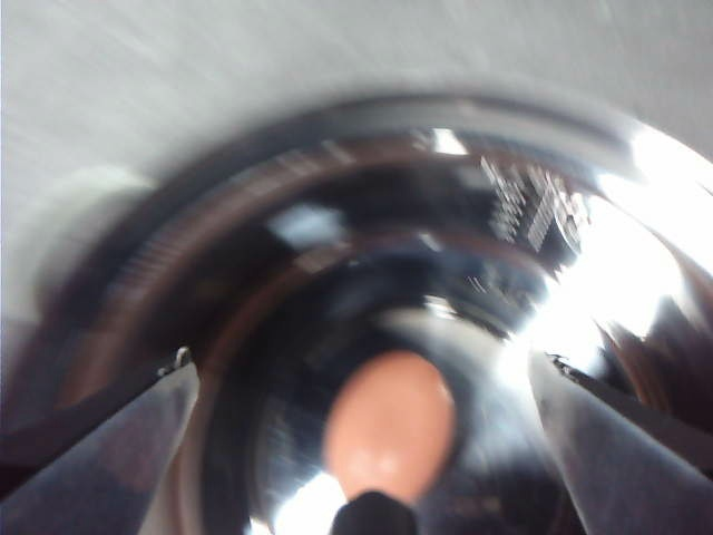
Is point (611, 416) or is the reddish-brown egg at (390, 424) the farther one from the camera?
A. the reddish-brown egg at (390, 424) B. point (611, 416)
A
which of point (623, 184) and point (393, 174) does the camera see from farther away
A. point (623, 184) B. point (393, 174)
B
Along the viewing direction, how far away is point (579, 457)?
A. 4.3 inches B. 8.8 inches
A
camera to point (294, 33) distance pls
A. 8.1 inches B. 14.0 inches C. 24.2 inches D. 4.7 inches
B
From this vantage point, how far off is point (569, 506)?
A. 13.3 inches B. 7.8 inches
B
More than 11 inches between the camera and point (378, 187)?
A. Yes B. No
B
